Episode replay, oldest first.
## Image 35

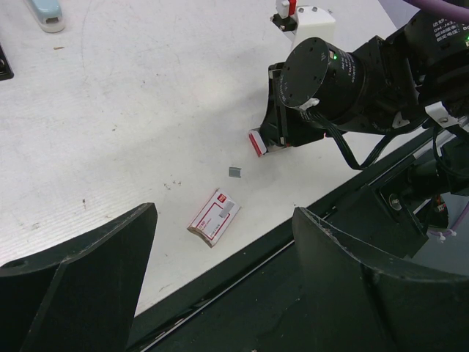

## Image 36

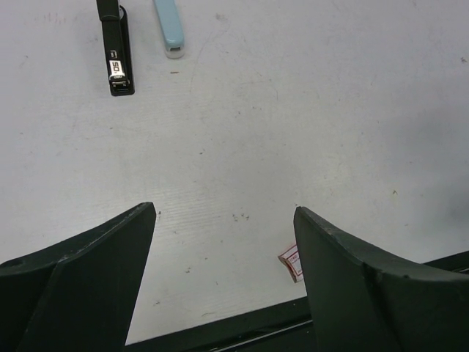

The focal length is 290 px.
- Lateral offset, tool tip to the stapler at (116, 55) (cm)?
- 15.4 cm to the left or so.
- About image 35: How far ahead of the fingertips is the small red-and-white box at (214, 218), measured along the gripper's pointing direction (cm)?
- About 11.3 cm, forward only.
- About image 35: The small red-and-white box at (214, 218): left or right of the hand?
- The small red-and-white box at (214, 218)? left.
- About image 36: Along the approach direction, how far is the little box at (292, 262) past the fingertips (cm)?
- 6.9 cm.
